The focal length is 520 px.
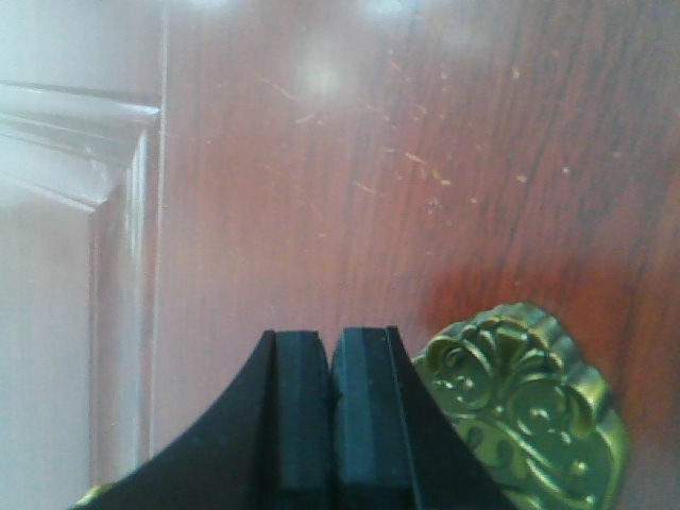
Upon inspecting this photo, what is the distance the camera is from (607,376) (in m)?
0.115

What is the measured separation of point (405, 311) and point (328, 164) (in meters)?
0.052

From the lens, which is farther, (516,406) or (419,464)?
(516,406)

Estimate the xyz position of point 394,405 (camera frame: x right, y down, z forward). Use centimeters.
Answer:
(1.1, 2.8, 8.6)

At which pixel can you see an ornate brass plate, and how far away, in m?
[521,404], 0.117 m

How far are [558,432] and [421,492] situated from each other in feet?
0.199

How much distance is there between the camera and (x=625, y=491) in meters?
0.112

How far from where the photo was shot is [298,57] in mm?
169

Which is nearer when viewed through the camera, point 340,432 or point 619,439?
point 340,432

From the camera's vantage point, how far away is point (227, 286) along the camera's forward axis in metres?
0.205

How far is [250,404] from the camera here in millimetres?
83

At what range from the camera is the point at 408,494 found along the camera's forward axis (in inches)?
2.74

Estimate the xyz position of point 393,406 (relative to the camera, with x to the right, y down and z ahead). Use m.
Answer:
(0.010, 0.028, 0.085)

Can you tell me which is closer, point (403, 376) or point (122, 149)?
point (403, 376)

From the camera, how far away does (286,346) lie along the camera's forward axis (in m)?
0.103

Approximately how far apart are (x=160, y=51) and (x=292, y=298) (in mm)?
112

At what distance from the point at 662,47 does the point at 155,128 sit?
178mm

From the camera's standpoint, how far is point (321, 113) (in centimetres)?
16.6
